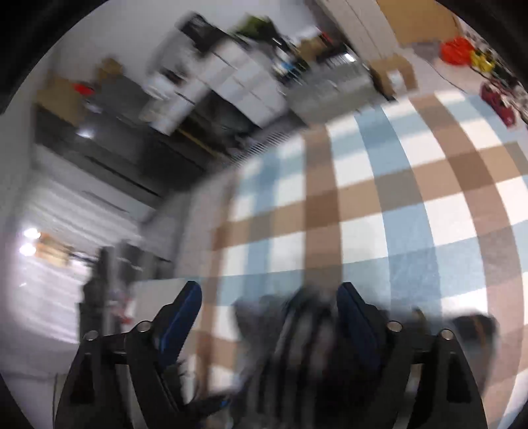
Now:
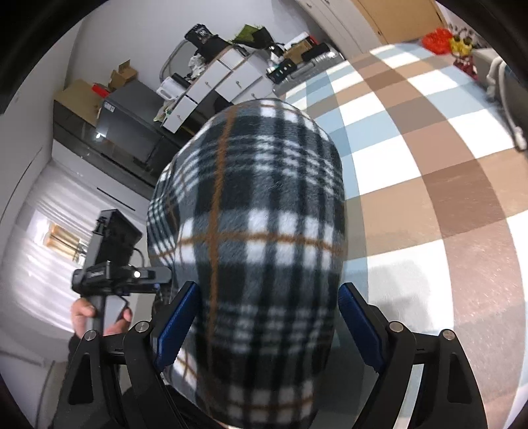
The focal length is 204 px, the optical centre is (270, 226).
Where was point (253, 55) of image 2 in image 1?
[256, 50]
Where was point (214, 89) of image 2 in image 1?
[212, 88]
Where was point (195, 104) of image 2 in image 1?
[193, 105]
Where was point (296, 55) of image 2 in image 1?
[310, 56]
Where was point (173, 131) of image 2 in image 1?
[167, 134]
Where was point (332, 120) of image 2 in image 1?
[413, 231]
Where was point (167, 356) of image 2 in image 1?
on the gripper
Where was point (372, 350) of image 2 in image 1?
on the gripper
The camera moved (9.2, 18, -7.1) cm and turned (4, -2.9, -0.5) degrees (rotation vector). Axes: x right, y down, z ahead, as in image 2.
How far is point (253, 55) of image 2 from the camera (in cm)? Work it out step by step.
Same point in image 1: (256, 50)
Lens distortion: too large to triangulate
Depth by eye ≈ 103.1 cm
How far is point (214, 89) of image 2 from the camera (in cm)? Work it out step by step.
Same point in image 1: (212, 88)
Lens distortion: too large to triangulate
Depth by eye ≈ 115.6 cm
